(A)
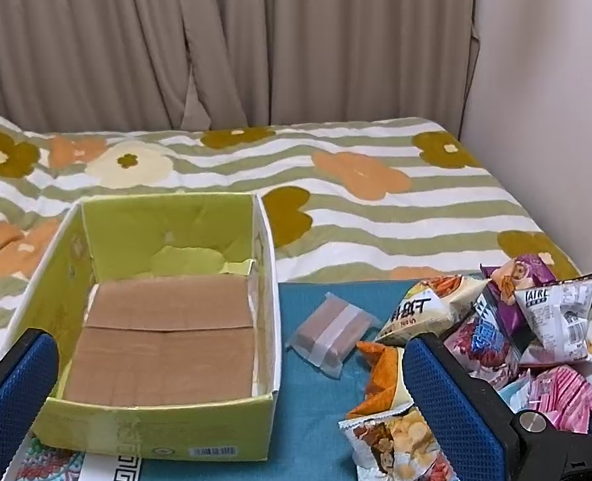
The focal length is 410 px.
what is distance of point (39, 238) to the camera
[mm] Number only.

924

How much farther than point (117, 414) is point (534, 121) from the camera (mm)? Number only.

880

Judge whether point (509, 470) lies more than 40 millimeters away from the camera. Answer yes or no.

Yes.

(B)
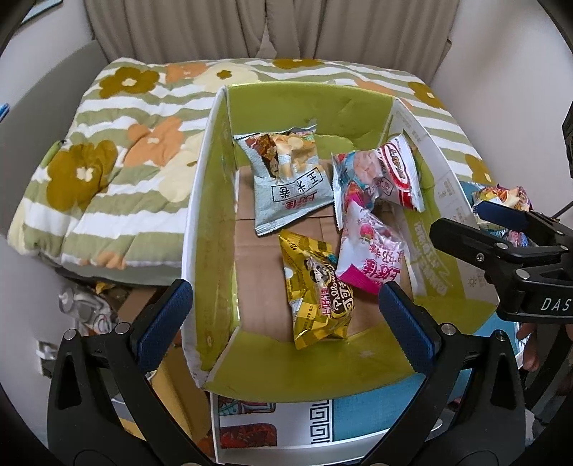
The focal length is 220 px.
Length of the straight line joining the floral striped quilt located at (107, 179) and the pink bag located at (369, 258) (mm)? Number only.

746

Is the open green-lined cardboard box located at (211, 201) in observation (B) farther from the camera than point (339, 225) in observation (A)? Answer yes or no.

No.

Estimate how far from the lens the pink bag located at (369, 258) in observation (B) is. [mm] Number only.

215

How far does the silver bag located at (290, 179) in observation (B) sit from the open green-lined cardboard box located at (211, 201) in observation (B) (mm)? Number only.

99

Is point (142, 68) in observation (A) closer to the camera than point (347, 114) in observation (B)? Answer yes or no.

No.

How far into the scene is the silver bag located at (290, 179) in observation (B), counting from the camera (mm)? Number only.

249

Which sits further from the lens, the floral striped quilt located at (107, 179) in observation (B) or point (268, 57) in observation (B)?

point (268, 57) in observation (B)

